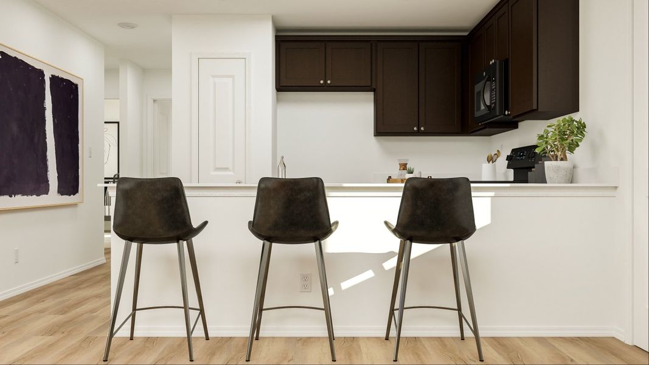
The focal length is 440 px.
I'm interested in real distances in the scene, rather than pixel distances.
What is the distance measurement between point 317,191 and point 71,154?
11.0 ft

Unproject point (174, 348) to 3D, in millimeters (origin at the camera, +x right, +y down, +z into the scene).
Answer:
(-862, 955, 2557)

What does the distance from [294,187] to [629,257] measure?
2.05m

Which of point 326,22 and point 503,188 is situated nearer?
point 503,188

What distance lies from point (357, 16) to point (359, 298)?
271 centimetres

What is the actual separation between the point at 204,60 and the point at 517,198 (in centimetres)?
303

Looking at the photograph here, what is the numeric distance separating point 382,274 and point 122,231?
1.53 meters

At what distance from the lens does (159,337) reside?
272 centimetres

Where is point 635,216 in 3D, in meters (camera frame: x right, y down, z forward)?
(1.82, 0.20, 2.60)

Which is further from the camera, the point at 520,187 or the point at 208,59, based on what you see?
the point at 208,59

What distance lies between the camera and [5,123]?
141 inches

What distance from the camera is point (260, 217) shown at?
2.35m

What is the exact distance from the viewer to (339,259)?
2770 mm

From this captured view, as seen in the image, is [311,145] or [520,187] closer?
[520,187]

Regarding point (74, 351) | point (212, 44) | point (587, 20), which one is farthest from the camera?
point (212, 44)

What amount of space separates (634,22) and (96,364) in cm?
354

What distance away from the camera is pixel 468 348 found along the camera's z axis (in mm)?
2557

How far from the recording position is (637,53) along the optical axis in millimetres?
2547

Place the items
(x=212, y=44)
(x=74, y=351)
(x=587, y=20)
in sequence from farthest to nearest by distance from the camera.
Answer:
(x=212, y=44), (x=587, y=20), (x=74, y=351)

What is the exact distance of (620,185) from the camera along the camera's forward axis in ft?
8.83

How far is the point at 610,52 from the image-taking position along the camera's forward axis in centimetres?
277

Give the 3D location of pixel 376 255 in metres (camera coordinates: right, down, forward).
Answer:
(0.33, 0.46, 2.77)

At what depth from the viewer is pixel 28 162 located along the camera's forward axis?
3.87 m
